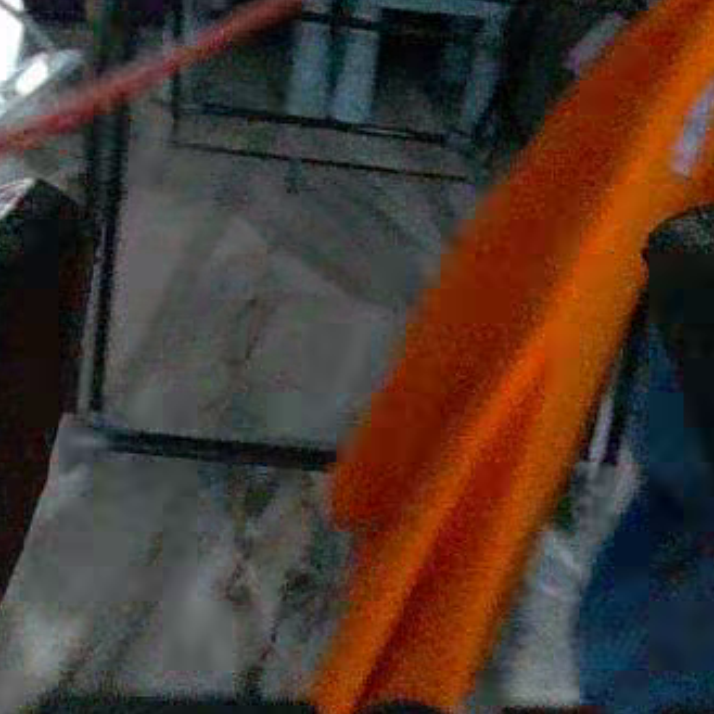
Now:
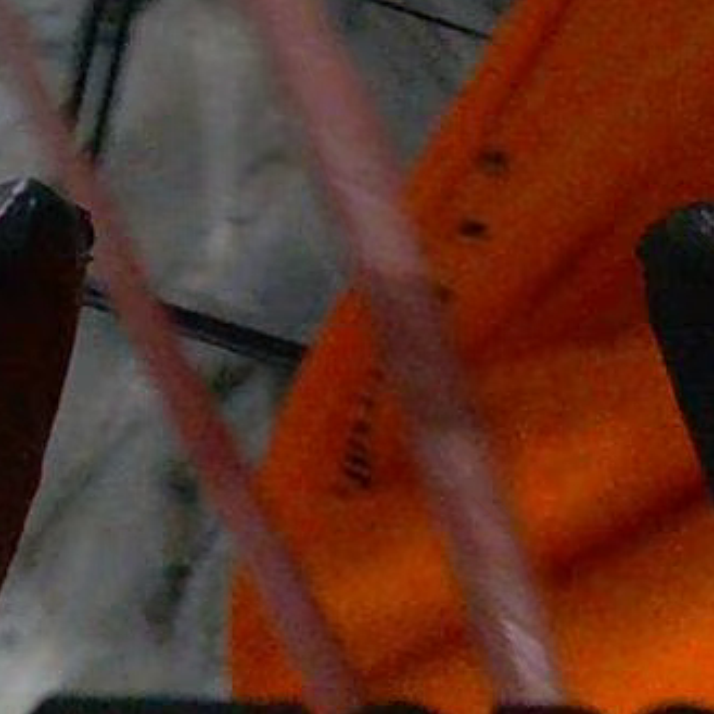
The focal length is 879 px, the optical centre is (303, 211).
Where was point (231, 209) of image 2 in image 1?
[224, 350]
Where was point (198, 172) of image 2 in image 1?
[190, 327]
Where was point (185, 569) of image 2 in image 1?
[256, 664]
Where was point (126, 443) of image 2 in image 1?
[178, 564]
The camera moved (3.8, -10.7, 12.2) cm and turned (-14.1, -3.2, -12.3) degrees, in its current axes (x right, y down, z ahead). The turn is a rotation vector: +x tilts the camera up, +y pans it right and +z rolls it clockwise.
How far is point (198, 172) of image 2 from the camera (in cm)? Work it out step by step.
Match in image 1: (190, 327)
Lens distortion: small
Without the rotation = (190, 327) rotated by (14.1, 3.2, 12.3) degrees = (241, 90)
Parallax in y = 90 − 172 = -82 px
Pixels from centre = 90 − 211 = -121 px
Depth = (focal length × move down − pixels from centre × move ahead) ÷ parallax = (879 × (-10.7) − (-121) × 12.2) ÷ (-82) = (-9405.3 − (-1476.2)) ÷ (-82) = -7929.1 ÷ (-82) = 96.7 cm
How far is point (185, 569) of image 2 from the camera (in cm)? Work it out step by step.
Match in image 1: (256, 664)
Lens distortion: small
Without the rotation = (256, 664) rotated by (14.1, 3.2, 12.3) degrees = (242, 404)
Parallax in y = 404 − 569 = -165 px
Pixels from centre = 404 − 211 = 193 px
Depth = (focal length × move down − pixels from centre × move ahead) ÷ parallax = (879 × (-10.7) − 193 × 12.2) ÷ (-165) = (-9405.3 − 2354.6) ÷ (-165) = -11759.9 ÷ (-165) = 71.3 cm
